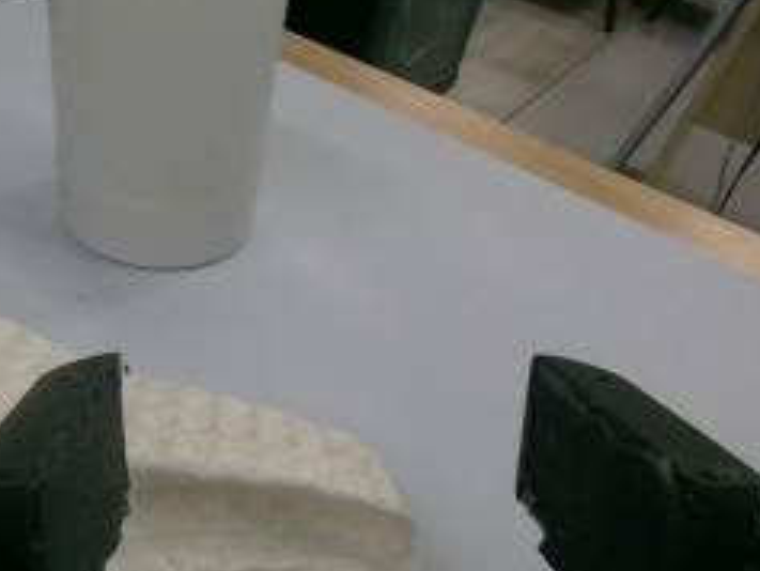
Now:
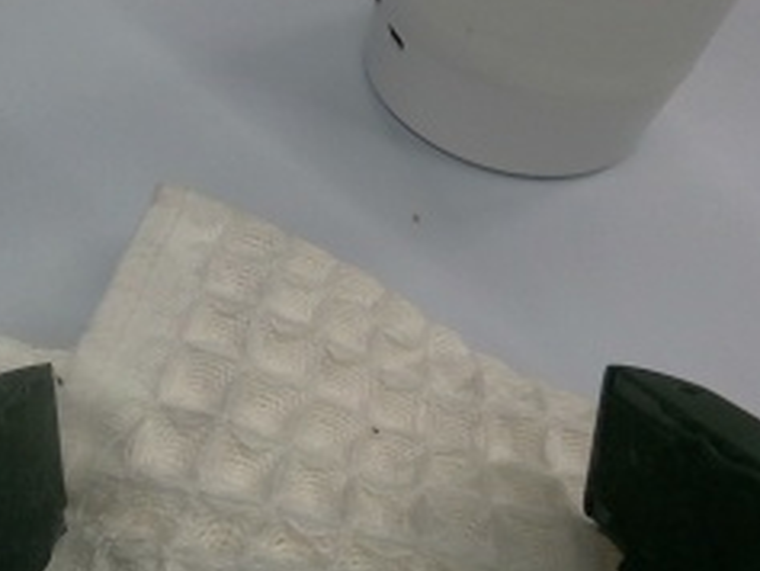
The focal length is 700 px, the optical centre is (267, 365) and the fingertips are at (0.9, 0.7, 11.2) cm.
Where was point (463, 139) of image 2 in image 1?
[119, 248]
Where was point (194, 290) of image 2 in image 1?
out of view
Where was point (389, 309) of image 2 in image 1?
[21, 338]
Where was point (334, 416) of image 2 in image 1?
out of view
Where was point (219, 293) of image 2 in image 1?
out of view
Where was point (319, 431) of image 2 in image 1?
out of view
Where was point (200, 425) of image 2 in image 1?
out of view
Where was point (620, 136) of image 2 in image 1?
[227, 236]
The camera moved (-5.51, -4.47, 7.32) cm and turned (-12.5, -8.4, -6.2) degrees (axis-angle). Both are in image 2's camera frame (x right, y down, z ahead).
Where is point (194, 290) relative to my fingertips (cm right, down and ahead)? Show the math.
Same point in image 1: out of view, so can't triangulate
Estimated depth ≈ 12.4 cm
Right of the camera = (x − centre x) × depth / focal length = (194 − 267) × 12.4 / 700 = -1.3 cm
Down from the camera = (y − centre y) × depth / focal length = (290 − 365) × 12.4 / 700 = -1.3 cm
From the fingertips = (right, down, depth) − fingertips = (-1.3, -1.3, 12.4) − (0.9, 0.7, 11.2) = (-2.2, -2.0, 1.2) cm
Is that point where the fingertips would close? no
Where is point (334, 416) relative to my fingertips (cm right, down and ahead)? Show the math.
Same point in image 1: out of view, so can't triangulate
Estimated depth ≈ 11.1 cm
Right of the camera = (x − centre x) × depth / focal length = (334 − 267) × 11.1 / 700 = 1.1 cm
Down from the camera = (y − centre y) × depth / focal length = (416 − 365) × 11.1 / 700 = 0.8 cm
From the fingertips = (right, down, depth) − fingertips = (1.1, 0.8, 11.1) − (0.9, 0.7, 11.2) = (0.2, 0.1, -0.1) cm
Is that point where the fingertips would close? yes
